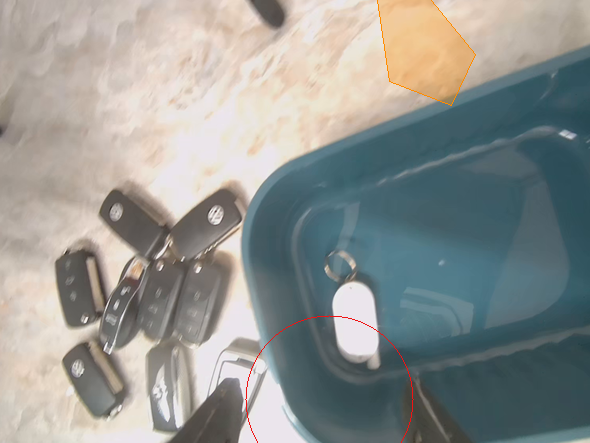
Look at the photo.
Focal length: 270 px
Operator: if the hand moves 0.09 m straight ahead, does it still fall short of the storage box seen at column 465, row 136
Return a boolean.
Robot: true
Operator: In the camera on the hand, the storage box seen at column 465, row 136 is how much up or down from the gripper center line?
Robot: up 0.061 m
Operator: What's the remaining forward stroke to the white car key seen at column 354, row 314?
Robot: 0.087 m
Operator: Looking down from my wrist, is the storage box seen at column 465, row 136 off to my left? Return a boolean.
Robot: false
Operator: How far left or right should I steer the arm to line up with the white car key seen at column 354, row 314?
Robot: right 0.023 m
